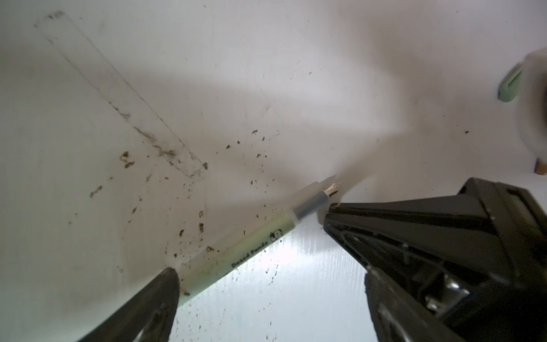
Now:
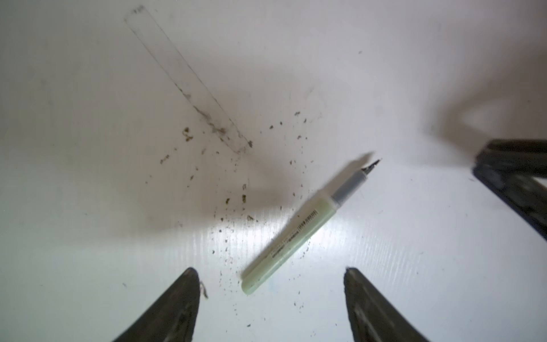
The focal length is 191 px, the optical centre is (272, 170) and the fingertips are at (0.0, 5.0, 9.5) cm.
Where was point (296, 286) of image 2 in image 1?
[267, 316]
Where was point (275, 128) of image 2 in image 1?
[232, 147]
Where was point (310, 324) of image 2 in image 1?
out of view
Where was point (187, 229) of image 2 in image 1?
[129, 275]
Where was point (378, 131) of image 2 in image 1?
[334, 147]
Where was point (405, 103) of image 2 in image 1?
[355, 121]
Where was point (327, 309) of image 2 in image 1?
[303, 337]
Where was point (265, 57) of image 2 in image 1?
[217, 75]
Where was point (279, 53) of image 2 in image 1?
[231, 71]
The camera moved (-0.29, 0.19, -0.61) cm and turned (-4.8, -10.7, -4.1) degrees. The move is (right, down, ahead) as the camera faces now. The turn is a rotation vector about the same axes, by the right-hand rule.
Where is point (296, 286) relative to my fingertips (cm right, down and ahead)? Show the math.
Match in image 1: (267, 316)
Lens distortion: small
With the camera's turn undone = (267, 316) rotated by (4.8, 10.7, 4.1) degrees = (293, 294)
Parallax in y = 294 - 286 = 8 px, too small to triangulate
Depth ≈ 14.2 cm
Right of the camera ≈ 1.8 cm
Down from the camera ≈ 8.1 cm
Offset = (right, down, depth) - fingertips = (1.8, 8.1, 14.2) - (0.0, 5.0, 9.5) = (1.8, 3.1, 4.7) cm
Between the fingers? no
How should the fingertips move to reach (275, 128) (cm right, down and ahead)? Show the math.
Match in image 1: (232, 147)
Lens distortion: small
With the camera's turn undone = (232, 147) rotated by (4.8, 10.7, 4.1) degrees = (270, 130)
Parallax in x = 270 - 275 = -5 px, too small to triangulate
Depth ≈ 11.7 cm
Right of the camera ≈ 0.1 cm
Down from the camera ≈ -2.4 cm
Offset = (right, down, depth) - fingertips = (0.1, -2.4, 11.7) - (0.0, 5.0, 9.5) = (0.1, -7.4, 2.2) cm
Between the fingers? no
